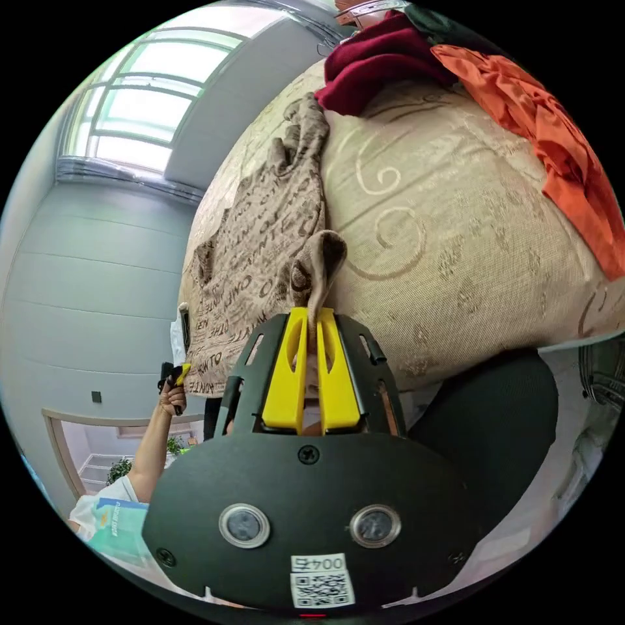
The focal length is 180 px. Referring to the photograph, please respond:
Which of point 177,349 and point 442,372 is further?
point 177,349

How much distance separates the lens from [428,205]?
0.17 meters

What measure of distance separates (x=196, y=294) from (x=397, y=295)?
1118 millimetres

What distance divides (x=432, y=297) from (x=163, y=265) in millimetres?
2917

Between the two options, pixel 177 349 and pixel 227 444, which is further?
pixel 177 349

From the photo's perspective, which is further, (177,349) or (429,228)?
(177,349)

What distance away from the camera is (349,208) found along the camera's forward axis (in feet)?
0.85

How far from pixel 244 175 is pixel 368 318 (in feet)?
3.05

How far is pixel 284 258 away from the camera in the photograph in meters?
0.34

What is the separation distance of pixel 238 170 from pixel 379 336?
116.0 centimetres

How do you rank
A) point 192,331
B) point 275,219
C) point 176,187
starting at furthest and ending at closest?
1. point 176,187
2. point 192,331
3. point 275,219

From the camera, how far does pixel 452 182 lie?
14.4 cm

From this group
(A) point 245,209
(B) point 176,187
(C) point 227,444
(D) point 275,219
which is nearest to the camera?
(C) point 227,444

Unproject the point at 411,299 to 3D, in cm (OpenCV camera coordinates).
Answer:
(10.9, -2.0, 18.1)

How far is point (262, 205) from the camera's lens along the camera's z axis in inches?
17.80

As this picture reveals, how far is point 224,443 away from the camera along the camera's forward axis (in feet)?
0.15

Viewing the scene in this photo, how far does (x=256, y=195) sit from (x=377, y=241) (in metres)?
0.50

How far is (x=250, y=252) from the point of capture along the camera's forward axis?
1.466 ft

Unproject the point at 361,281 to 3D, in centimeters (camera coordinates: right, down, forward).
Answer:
(6.5, -4.8, 23.1)

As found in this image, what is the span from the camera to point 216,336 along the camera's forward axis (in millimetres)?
569

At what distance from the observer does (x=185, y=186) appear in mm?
1932

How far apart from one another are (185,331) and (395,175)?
1358 mm

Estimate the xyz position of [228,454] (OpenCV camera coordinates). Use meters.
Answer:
(-0.026, 0.042, 0.043)
